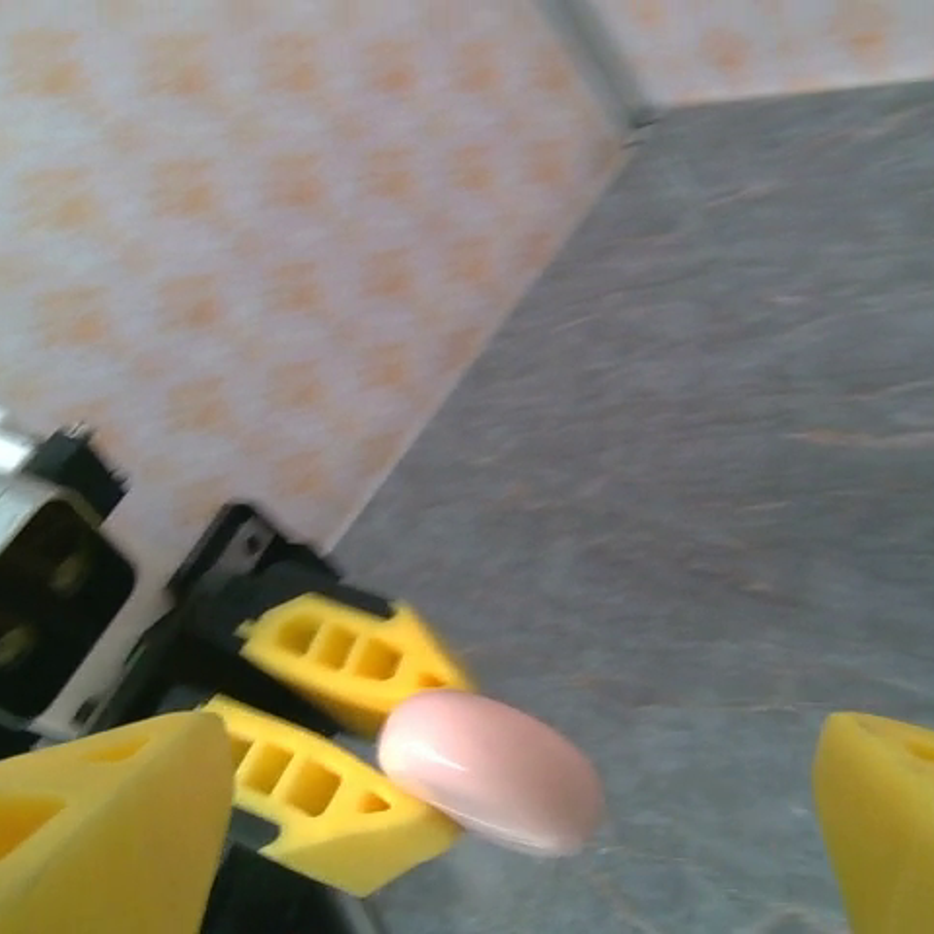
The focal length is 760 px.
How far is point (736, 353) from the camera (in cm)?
54.0
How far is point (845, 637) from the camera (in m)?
0.384
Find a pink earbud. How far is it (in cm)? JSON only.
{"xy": [475, 757], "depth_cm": 14.9}
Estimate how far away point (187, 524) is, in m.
0.723
